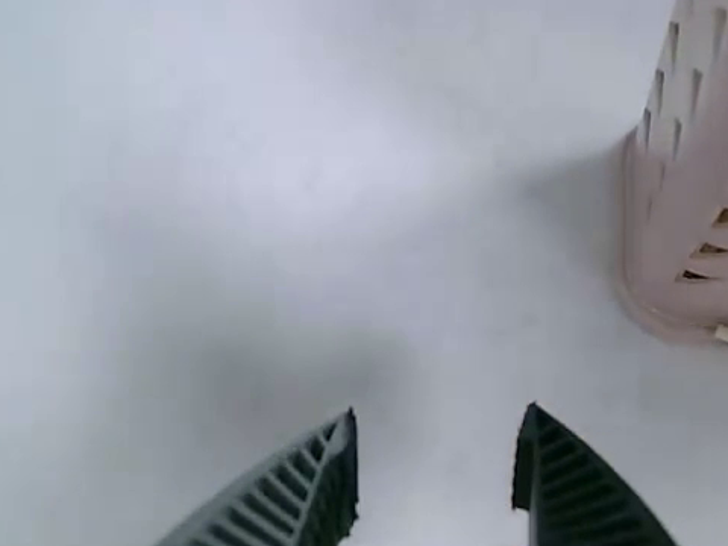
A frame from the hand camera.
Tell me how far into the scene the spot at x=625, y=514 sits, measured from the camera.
3.8 inches.

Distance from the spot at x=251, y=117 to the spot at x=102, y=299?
3.0 inches.

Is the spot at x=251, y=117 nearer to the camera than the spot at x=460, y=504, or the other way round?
The spot at x=460, y=504.

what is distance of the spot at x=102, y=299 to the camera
8.7 inches.

